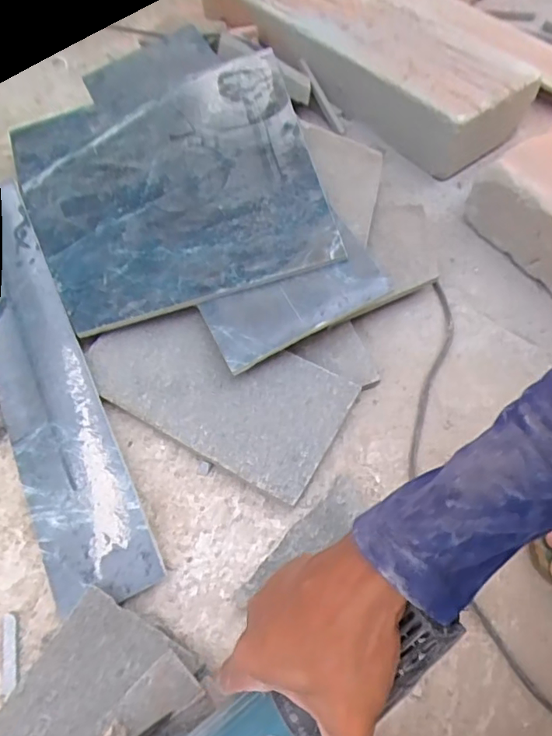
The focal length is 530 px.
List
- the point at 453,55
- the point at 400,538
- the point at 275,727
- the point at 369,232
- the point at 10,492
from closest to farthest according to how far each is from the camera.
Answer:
the point at 400,538 < the point at 275,727 < the point at 10,492 < the point at 369,232 < the point at 453,55

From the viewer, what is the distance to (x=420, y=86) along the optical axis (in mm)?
723

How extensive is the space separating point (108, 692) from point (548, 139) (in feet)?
2.55

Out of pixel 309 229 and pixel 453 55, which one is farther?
pixel 453 55

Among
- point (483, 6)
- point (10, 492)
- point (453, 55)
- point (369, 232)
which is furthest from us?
point (483, 6)

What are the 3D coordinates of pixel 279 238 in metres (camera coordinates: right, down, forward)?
(0.004, -0.148, 0.610)

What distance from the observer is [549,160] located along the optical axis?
664 millimetres

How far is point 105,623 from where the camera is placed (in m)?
0.46

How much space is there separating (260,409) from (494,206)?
39.8 cm

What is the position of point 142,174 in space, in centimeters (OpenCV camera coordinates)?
(-17.1, -24.8, 68.4)

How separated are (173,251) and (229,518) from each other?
31.1 cm

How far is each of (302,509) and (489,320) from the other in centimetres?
33.8

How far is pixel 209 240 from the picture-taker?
2.044 ft

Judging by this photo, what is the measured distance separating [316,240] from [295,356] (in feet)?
0.44

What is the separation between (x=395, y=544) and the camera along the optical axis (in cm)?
24.6

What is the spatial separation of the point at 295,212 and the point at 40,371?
1.116 feet

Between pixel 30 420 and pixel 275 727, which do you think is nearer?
pixel 275 727

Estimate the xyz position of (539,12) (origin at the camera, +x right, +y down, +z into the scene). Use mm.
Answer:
(496, -670, 1005)

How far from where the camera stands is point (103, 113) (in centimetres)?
73.5

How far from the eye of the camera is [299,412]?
0.58 m

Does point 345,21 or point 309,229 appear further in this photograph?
point 345,21

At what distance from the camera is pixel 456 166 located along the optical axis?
0.78 metres

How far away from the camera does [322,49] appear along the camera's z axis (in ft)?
2.52
